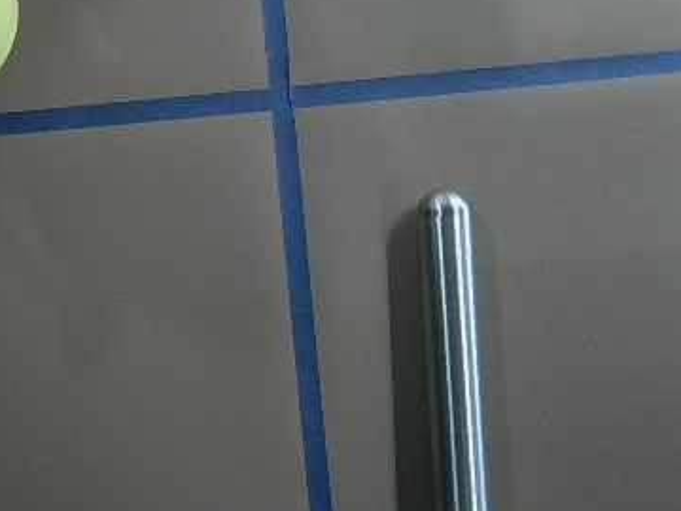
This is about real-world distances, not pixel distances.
the spot at (627,466) to the spot at (44,165) dist: 28cm.
the spot at (619,207) depth: 39cm.
the spot at (190,474) depth from viewpoint: 38cm.
the spot at (4,260) camera distance: 37cm.
the spot at (44,165) camera range: 37cm.
depth to the spot at (470,224): 37cm.
Euclidean distance the spot at (190,474) to the spot at (470,224): 16cm.
